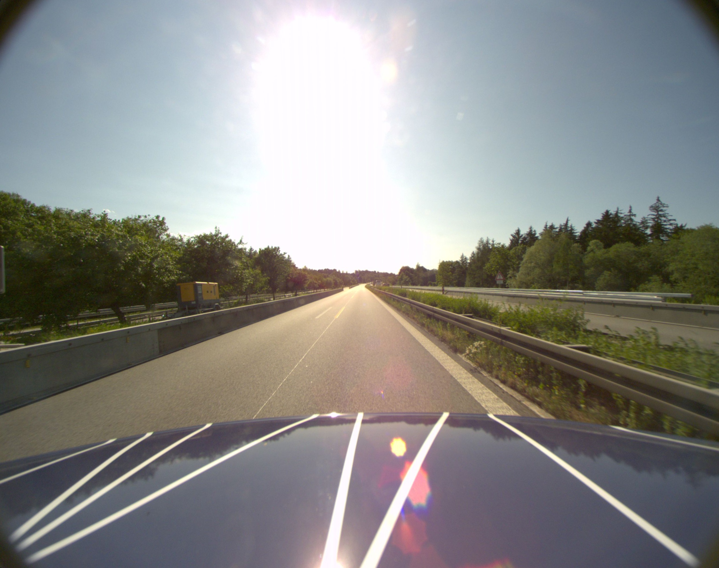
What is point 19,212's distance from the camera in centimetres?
2169

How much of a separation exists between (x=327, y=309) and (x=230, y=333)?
8.55 meters

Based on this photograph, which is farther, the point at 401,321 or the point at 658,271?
the point at 658,271

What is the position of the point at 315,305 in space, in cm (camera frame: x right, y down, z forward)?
(-371, 153, 2056)

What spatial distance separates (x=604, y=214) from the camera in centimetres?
5667

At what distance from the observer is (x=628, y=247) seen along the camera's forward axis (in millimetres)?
35315

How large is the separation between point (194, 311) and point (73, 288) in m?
4.35

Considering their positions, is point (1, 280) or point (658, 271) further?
point (658, 271)

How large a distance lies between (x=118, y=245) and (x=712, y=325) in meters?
22.5

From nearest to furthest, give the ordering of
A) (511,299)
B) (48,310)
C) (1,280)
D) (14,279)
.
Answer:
1. (1,280)
2. (14,279)
3. (48,310)
4. (511,299)

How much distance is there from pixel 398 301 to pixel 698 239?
3331 cm

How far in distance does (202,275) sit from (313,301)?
366 inches

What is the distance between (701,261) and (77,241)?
46324mm

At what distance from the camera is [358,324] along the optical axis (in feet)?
34.6

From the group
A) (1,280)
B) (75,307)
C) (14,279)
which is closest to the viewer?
(1,280)

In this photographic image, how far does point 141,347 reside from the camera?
211 inches

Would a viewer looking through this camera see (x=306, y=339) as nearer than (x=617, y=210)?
Yes

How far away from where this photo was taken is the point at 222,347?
714 cm

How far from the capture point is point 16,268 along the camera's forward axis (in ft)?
31.9

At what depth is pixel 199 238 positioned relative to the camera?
19.3 metres

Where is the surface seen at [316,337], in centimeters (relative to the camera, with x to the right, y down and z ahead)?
(-139, 162, 801)

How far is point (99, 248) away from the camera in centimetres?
1034

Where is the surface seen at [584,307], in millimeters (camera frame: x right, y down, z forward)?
(11404, 1073, 12897)
